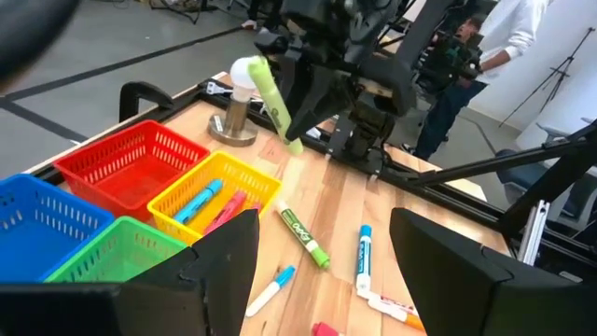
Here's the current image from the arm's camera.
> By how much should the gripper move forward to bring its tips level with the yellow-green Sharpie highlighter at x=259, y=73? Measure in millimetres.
162 mm
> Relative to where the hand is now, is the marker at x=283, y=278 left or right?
left
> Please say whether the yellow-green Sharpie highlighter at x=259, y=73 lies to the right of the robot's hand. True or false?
false
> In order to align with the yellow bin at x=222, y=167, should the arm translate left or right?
left
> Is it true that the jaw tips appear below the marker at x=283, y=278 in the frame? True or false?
false
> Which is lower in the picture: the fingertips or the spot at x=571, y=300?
the spot at x=571, y=300
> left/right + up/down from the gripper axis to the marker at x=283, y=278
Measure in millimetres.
32 mm left; 195 mm down
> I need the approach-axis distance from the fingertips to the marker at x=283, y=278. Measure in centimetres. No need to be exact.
21 cm
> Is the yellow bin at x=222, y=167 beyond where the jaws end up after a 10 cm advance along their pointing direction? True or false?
true
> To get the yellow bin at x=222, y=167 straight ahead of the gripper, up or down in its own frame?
down
